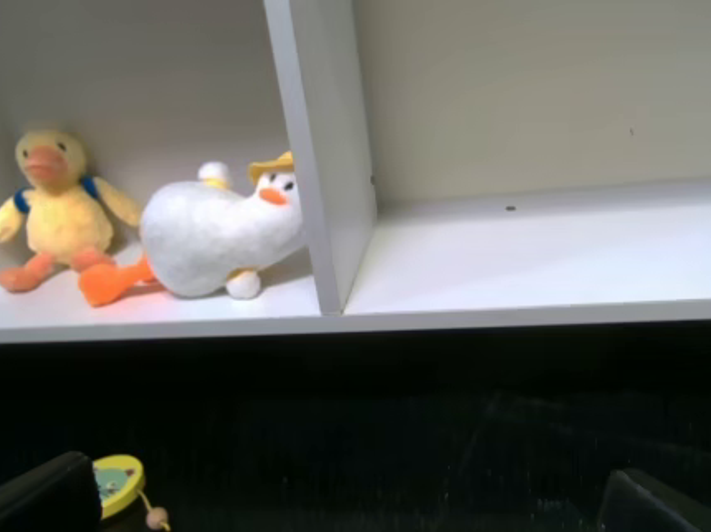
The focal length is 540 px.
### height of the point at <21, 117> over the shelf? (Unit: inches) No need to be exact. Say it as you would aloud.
five inches

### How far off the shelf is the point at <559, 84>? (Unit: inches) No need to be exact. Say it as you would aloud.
three inches

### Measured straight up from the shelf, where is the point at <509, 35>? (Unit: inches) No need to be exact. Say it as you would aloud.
five inches

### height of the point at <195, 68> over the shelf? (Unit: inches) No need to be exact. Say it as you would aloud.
five inches

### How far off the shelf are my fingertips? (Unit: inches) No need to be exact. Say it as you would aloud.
three inches

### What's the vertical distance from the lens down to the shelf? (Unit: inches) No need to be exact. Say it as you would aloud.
six inches

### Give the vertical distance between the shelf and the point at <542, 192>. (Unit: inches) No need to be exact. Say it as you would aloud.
zero inches

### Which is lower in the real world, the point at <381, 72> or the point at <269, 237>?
the point at <269, 237>

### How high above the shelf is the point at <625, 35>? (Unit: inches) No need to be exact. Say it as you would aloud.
five inches

